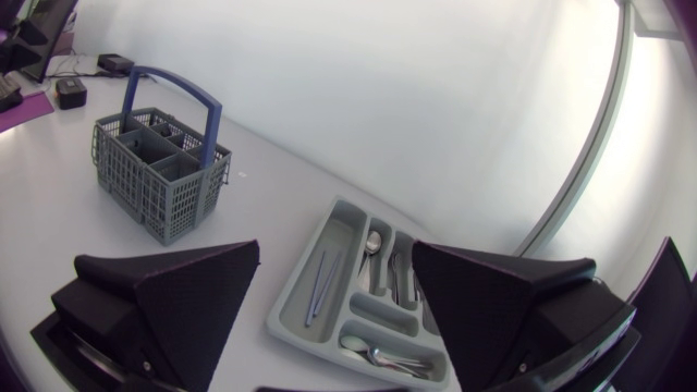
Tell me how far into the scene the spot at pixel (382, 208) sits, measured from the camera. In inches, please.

30 inches

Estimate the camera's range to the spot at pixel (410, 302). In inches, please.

15 inches

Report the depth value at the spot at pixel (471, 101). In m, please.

0.66 metres

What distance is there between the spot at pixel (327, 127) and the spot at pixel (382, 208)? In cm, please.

31 centimetres

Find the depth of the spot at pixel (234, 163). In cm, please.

58 centimetres

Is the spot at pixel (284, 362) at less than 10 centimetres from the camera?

no

